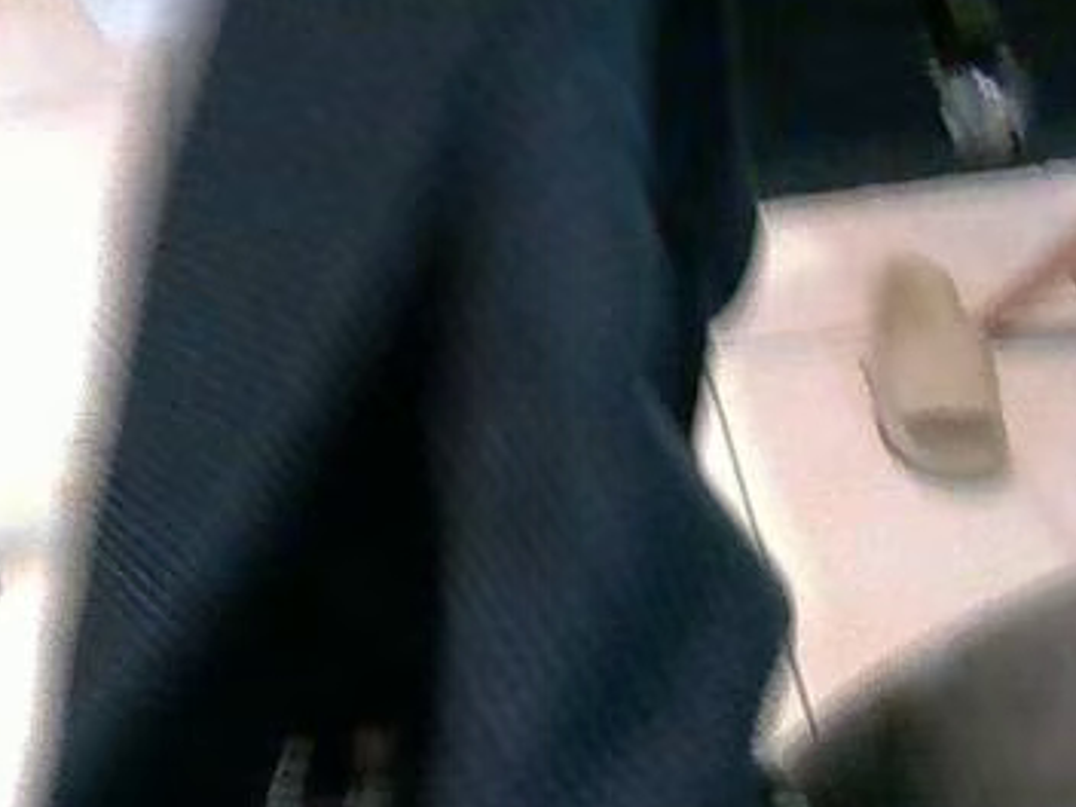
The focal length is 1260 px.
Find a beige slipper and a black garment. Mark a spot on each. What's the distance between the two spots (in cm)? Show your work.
Beige slipper: pixel (927, 365), depth ~ 108.6 cm
Black garment: pixel (508, 588), depth ~ 7.3 cm
Gap across the image ~ 46.6 cm
Depth gap = 108.6 - 7.3 = 101.3 cm
Total distance = sqrt(gap across the image**2 + depth gap**2) = sqrt(46.6**2 + 101.3**2) = 111.5 cm
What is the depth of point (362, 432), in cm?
8.3
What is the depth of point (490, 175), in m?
0.08
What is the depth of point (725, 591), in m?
0.08
